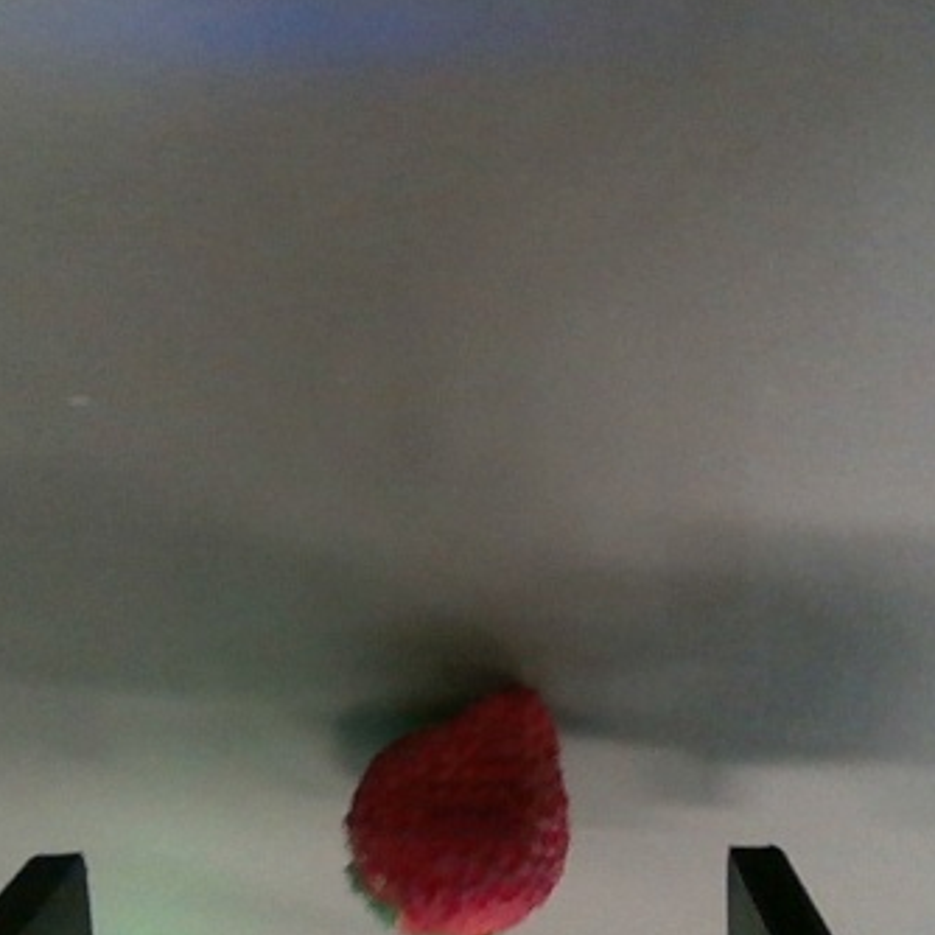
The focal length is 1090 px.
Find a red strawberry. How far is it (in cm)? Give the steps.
Position in the image: (460, 807)
Edge pixels: (356, 884), (561, 781)
Apparent size = √((561 − 356)² + (884 − 781)²) = 229 px
Real size ≈ 3.4 cm
Distance = focal length × real size ÷ apparent size = 1090 × 3.4 ÷ 229 = 16.2 cm
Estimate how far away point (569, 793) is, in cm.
17.6
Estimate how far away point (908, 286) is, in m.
0.110
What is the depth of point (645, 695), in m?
0.158
